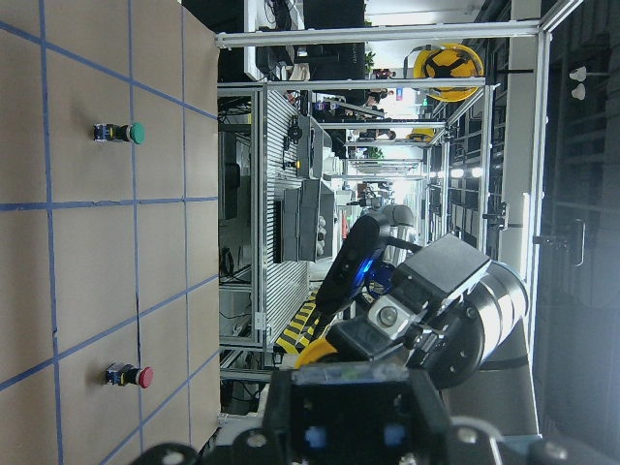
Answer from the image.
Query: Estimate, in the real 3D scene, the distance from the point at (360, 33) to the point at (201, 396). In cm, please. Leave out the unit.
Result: 108.1
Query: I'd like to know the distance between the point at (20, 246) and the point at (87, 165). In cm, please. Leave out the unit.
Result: 19.4
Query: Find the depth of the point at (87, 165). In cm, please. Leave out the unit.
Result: 76.7
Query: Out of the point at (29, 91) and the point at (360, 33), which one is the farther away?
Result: point at (360, 33)
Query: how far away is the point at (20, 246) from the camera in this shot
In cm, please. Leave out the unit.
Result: 63.0
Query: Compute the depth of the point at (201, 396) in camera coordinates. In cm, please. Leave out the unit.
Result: 127.2
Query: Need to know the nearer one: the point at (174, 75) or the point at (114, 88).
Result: point at (114, 88)
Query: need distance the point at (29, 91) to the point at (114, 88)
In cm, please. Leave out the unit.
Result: 21.3
